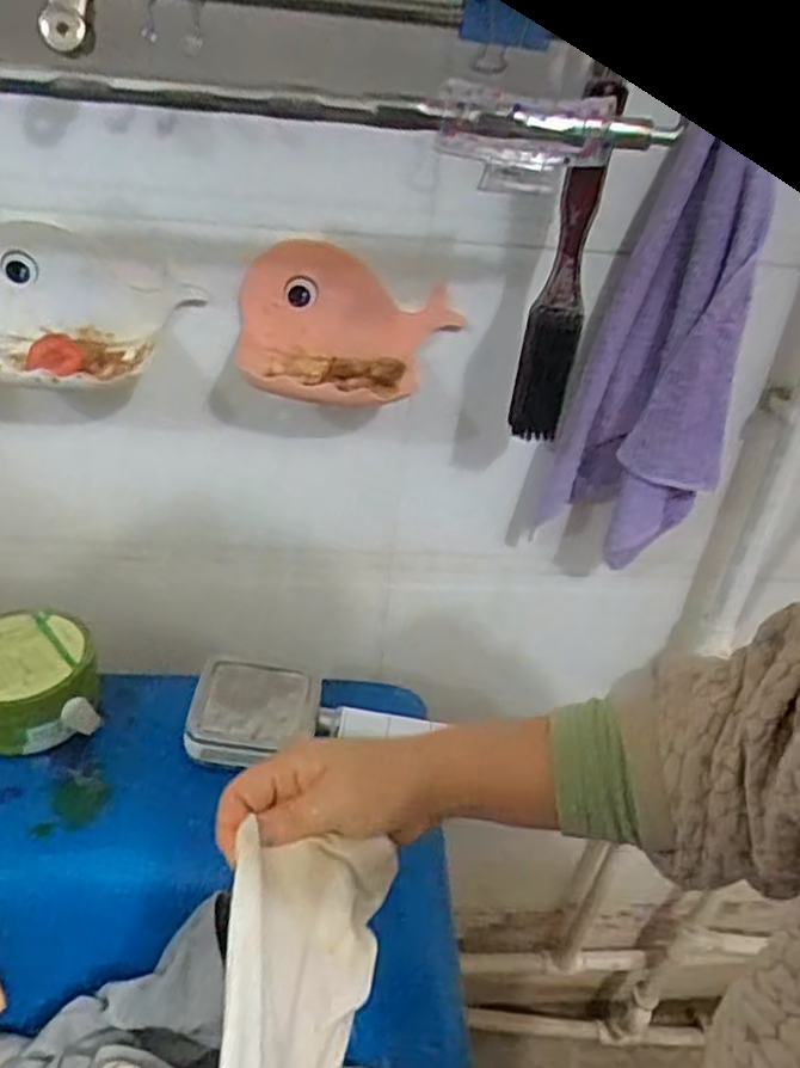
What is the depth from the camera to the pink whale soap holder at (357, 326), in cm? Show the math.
Edges: (239, 323), (466, 323)
True size across the line of sight ≈ 16.3 cm
Size in the image = 466 - 239 = 227 px
Focal length ≈ 830 px
Depth = focal length · true size / size in the image = 830 · 16.3 / 227 = 59.6 cm
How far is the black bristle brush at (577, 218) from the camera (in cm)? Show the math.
Edges: (616, 75), (525, 440)
True size across the line of sight ≈ 26.7 cm
Size in the image = √((616 - 525)² + (440 - 75)²) = 376 px
Depth = focal length · true size / size in the image = 830 · 26.7 / 376 = 58.9 cm
